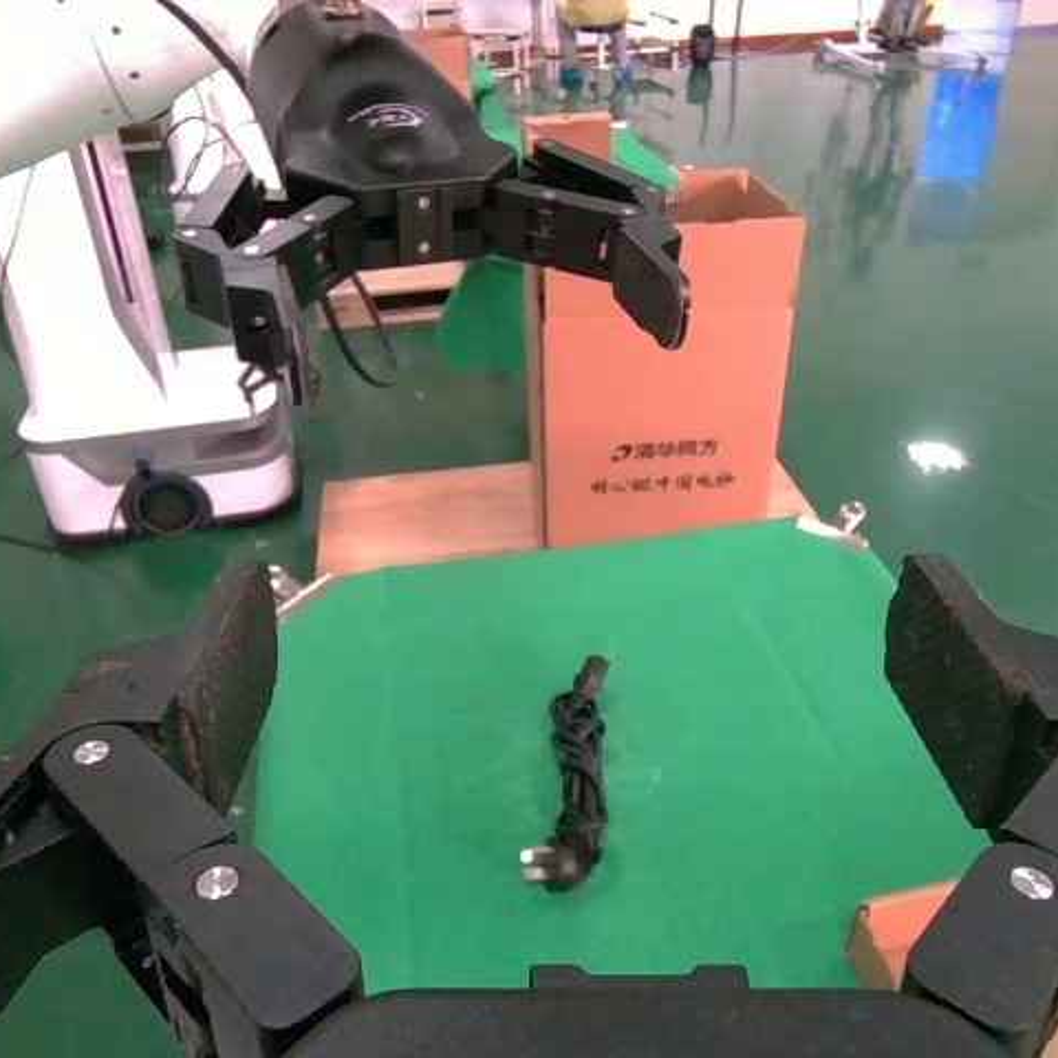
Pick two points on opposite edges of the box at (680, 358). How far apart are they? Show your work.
True size ≈ 41.2 cm
Edges: (538, 358), (785, 358)
Size in pixels = 785 − 538 = 247 px
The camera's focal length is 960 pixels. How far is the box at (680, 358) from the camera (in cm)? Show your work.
Depth = focal length × true size / size in pixels = 960 × 41.2 / 247 = 160.1 cm
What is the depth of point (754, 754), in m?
0.752
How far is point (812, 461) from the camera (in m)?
2.318
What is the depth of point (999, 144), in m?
4.387
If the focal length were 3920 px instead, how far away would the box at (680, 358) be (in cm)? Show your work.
Depth = focal length × true size / size in pixels = 3920 × 41.2 / 247 = 653.9 cm
